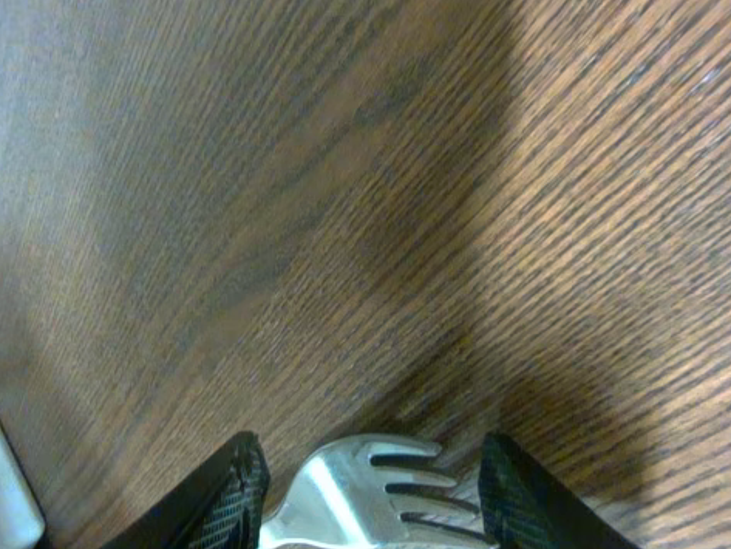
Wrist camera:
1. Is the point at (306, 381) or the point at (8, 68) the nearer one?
The point at (306, 381).
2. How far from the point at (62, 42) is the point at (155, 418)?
129 millimetres.
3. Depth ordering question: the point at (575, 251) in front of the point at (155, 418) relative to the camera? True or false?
True.
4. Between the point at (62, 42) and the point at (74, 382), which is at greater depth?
The point at (74, 382).
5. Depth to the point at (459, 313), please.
98 millimetres.
